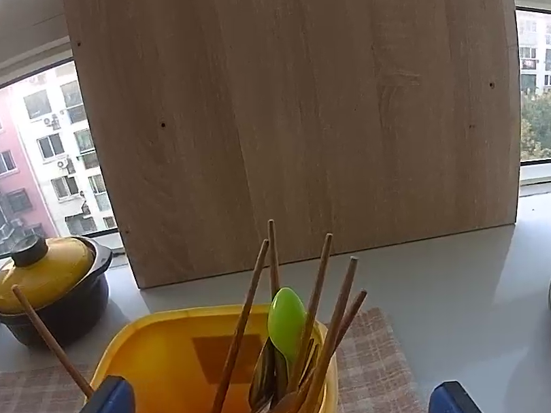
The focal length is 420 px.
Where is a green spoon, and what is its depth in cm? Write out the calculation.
Position in the image: (287, 315)
Edges: (278, 349), (293, 290)
Apparent size = sqrt((293 - 278)**2 + (349 - 290)**2) = 61 px
True size ~ 3.8 cm
Depth = focal length * true size / apparent size = 420 * 3.8 / 61 = 26.2 cm
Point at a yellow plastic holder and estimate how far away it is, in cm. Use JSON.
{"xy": [170, 355], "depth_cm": 29.1}
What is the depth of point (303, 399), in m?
0.222
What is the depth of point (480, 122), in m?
0.478
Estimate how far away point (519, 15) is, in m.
0.506
